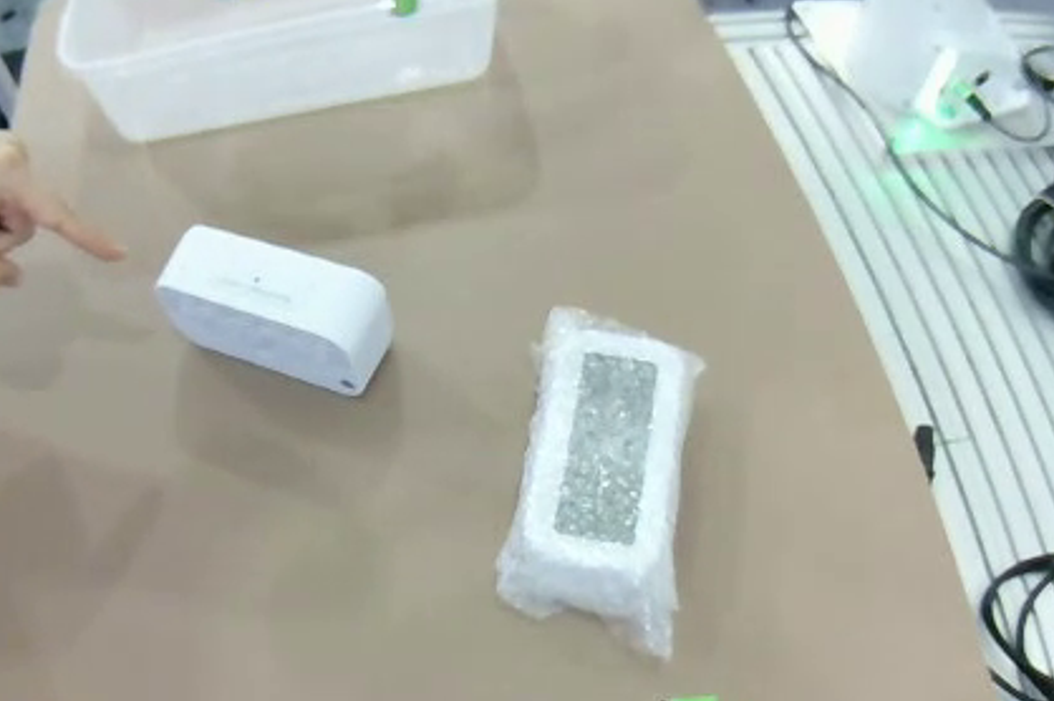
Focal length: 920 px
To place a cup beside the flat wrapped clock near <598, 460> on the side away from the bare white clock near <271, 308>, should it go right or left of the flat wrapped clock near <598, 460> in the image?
right
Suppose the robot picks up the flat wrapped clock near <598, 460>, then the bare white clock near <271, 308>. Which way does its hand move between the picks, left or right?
left
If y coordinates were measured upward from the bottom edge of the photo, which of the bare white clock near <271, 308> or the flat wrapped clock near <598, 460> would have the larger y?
the bare white clock
